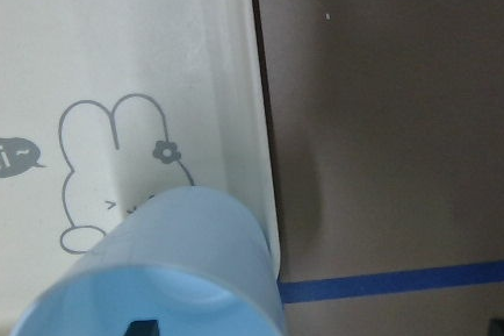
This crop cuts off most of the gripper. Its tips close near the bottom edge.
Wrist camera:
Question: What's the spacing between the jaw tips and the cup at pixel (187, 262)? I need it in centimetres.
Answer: 5.1 centimetres

